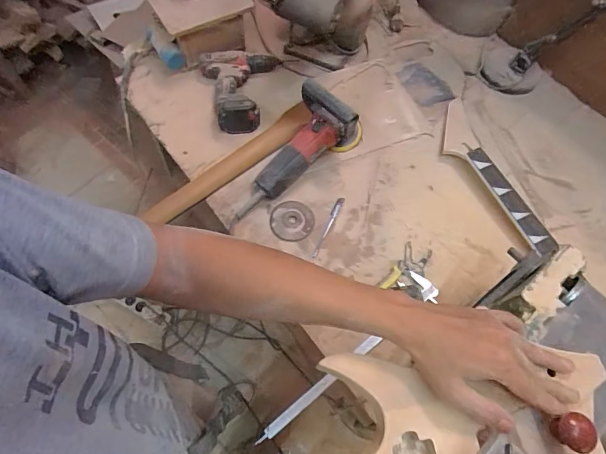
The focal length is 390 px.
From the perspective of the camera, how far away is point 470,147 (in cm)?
85.7

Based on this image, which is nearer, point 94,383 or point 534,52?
point 94,383

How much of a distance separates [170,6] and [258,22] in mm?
220

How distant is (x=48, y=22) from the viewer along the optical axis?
1593mm

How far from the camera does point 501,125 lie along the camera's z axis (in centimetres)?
91.6

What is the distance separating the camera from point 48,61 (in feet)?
5.544

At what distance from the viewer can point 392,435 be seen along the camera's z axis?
1.212 ft

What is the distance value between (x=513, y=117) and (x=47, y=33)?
69.87 inches

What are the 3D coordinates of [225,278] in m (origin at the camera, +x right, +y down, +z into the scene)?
(-0.073, 0.049, 0.372)

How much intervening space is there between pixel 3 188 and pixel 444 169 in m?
0.780

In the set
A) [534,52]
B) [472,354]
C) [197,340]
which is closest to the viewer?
[472,354]

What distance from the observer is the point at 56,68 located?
1.711 meters

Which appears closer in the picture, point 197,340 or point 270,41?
point 270,41

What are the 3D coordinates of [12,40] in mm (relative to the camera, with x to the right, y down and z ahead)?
(-1156, -745, 1569)

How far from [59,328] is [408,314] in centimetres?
29.2

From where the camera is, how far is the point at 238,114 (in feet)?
2.673

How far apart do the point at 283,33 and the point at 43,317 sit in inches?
35.72

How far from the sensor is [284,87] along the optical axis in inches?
37.72

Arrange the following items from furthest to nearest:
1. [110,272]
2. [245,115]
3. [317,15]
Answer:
1. [245,115]
2. [317,15]
3. [110,272]

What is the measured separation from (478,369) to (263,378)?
112.5cm

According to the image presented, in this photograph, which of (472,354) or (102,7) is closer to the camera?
(472,354)

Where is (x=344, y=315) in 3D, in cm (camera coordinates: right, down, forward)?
(4.0, 8.5, 38.0)

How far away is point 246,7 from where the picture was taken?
0.884 meters
